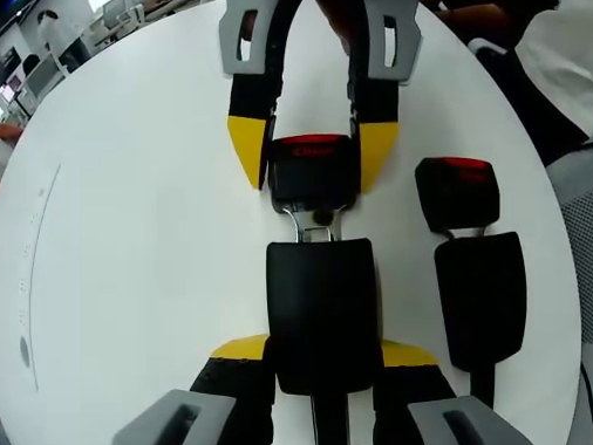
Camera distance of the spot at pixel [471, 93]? Estimated at 18.8cm.
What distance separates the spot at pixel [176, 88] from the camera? About 22.3cm from the camera.
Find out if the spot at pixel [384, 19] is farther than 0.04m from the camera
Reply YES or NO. YES.
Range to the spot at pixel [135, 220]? About 16.7cm from the camera.
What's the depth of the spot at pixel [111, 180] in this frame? 18.6cm from the camera.
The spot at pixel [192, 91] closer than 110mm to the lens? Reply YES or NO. NO.
